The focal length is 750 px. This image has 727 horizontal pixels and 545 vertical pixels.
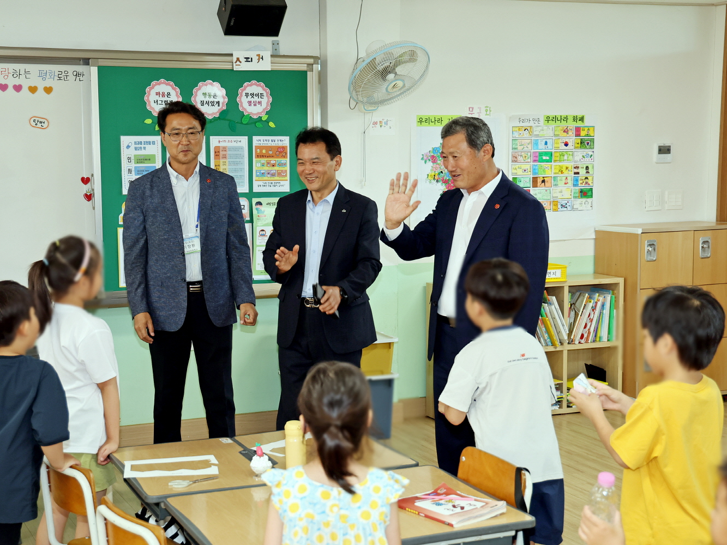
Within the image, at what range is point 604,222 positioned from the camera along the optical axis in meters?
5.29

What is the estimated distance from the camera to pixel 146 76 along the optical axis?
411 cm

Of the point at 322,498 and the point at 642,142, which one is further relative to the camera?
the point at 642,142

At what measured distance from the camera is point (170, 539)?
2.02 meters

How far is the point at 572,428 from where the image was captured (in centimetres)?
462

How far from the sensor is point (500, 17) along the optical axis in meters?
4.87

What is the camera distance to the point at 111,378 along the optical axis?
5.23ft

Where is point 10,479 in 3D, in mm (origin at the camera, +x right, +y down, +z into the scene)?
(-821, 481, 1729)

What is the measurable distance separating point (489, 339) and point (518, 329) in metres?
0.03

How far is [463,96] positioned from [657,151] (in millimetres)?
1561

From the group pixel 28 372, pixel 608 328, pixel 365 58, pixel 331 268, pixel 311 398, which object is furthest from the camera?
pixel 608 328

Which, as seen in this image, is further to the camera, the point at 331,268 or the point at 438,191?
the point at 438,191

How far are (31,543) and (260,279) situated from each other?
1.93 m

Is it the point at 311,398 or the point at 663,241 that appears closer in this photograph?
the point at 311,398

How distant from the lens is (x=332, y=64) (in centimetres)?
443

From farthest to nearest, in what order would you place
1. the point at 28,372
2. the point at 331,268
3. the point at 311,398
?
1. the point at 331,268
2. the point at 28,372
3. the point at 311,398

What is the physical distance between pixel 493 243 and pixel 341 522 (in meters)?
0.58

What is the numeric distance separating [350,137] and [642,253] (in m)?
2.05

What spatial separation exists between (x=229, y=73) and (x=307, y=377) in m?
3.34

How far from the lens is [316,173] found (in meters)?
3.08

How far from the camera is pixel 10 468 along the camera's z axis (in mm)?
1719

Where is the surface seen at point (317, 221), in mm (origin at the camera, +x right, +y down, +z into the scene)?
(-193, -215, 3151)

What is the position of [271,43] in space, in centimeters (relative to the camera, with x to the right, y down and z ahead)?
(-54, -135, 439)
